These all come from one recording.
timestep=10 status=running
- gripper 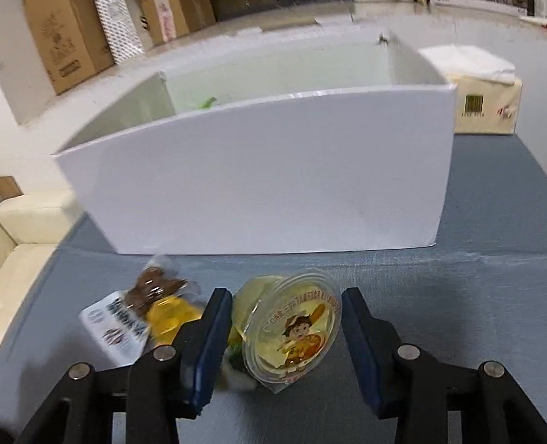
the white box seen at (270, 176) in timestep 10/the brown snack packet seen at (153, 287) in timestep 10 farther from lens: brown snack packet
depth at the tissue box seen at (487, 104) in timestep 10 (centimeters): 25.0
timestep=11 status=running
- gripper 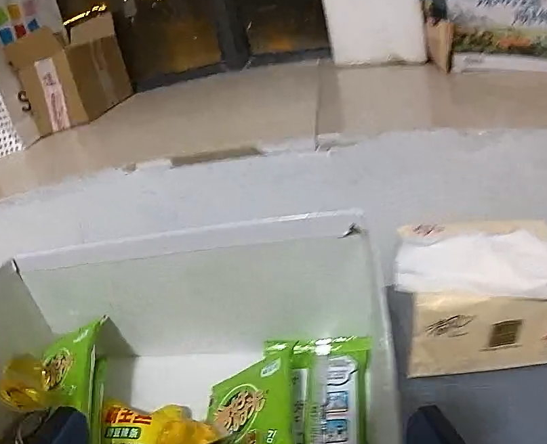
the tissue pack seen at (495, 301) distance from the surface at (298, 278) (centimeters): 13.1
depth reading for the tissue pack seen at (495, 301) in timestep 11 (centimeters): 22.9
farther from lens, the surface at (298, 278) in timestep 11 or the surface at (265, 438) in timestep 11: surface at (298, 278) in timestep 11
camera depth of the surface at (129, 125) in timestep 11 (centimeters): 59.2
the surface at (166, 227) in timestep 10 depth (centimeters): 21.7
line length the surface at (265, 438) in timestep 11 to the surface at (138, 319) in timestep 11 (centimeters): 14.8
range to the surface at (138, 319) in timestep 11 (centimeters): 30.9
